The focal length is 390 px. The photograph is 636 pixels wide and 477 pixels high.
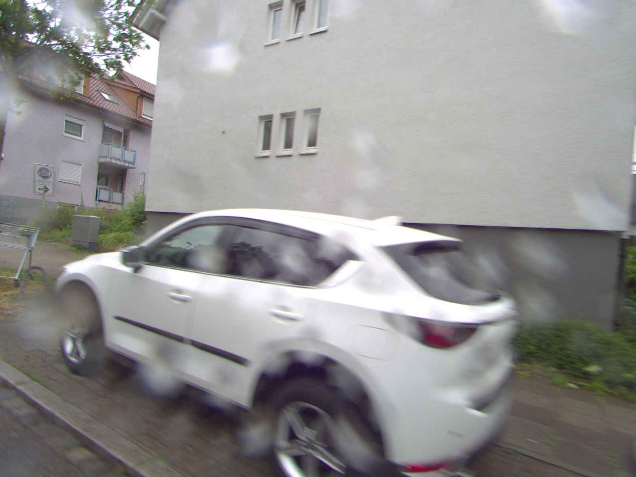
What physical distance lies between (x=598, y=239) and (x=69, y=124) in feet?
94.8

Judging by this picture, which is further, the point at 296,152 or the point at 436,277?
the point at 296,152

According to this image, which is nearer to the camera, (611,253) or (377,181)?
(611,253)

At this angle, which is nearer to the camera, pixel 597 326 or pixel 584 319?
pixel 597 326

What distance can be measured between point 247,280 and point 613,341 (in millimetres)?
5060

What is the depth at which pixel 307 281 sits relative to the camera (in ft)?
7.91

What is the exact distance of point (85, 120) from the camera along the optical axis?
86.1 ft

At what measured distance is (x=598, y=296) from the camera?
5.89 metres

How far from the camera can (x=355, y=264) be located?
231cm

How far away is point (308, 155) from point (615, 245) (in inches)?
237

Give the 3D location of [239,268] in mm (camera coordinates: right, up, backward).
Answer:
(-555, -207, -2786)

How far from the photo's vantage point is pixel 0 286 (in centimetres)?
636

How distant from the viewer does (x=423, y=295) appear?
2.07 m

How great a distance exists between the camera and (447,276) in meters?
2.12

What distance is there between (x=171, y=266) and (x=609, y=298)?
6272 mm

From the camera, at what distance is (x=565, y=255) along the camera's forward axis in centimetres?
616

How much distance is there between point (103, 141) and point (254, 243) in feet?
99.3

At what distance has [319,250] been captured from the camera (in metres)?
2.48

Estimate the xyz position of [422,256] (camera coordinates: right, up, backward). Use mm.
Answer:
(606, -101, -2254)

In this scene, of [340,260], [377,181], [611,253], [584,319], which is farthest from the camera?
[377,181]

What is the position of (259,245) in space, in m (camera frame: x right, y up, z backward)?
(-0.40, -0.04, -2.73)

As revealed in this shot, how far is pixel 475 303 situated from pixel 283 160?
7742 mm

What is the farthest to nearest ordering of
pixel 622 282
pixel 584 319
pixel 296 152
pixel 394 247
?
pixel 296 152 > pixel 622 282 > pixel 584 319 > pixel 394 247
